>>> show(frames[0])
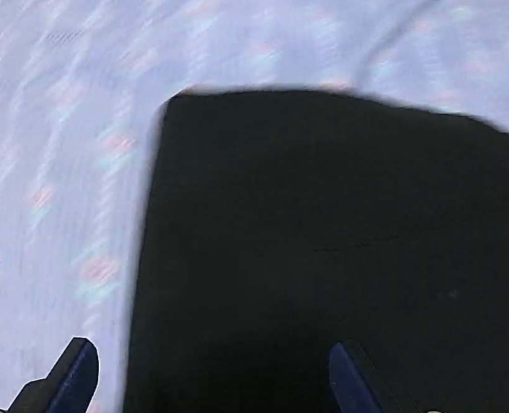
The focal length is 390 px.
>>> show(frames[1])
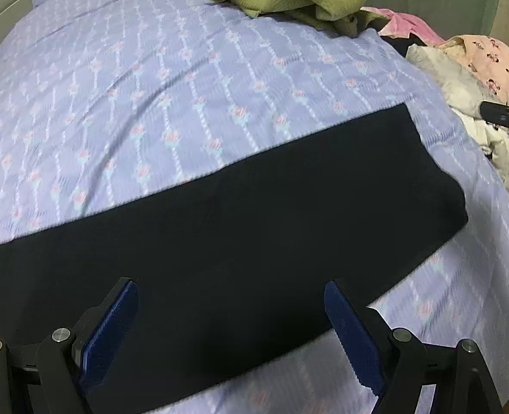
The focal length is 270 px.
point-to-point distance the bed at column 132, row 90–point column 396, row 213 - 45.9 cm.
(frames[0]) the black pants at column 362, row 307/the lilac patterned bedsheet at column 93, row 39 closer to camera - The black pants.
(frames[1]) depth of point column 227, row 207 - 29.7 cm.
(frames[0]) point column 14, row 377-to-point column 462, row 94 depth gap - 7.2 cm.
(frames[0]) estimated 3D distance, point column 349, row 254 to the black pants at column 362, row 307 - 3.0 cm.
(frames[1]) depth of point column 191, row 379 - 21.9 cm.
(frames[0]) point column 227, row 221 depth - 21.3 cm.
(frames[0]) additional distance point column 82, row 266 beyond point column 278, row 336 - 3.3 cm.
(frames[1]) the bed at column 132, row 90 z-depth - 40.1 cm.
